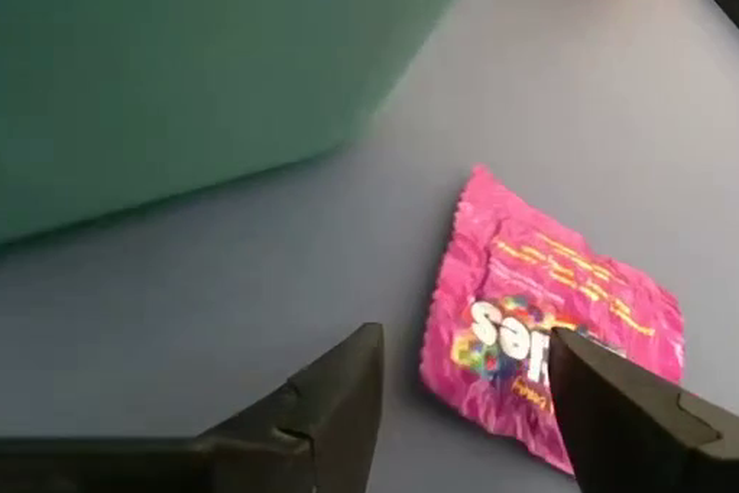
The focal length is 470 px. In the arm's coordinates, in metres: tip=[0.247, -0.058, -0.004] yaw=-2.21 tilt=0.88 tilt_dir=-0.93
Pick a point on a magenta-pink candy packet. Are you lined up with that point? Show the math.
Magenta-pink candy packet: at (525, 282)
Spot straight below the gripper: (463, 349)
Error right in the image ~ 0.019 m
Error up in the image ~ 0.020 m
Image right, in the arm's axes = (cos(yaw), sin(yaw)) = (cos(-2.21), sin(-2.21)) = (-0.597, -0.803)
Image up, in the arm's axes = (-sin(yaw), cos(yaw)) = (0.803, -0.597)
Move = error right * image right + error up * image up = 0.019 * (-0.597, -0.803) + 0.020 * (0.803, -0.597) = (0.005, -0.027) m
New position = tip + move = (0.247, -0.058) + (0.005, -0.027) = (0.252, -0.085) m
Length of the move = sqrt(0.005**2 + (-0.027)**2) = 0.027 m
Lined up (within 0.02 m)? 0.027 >= 0.02, so no
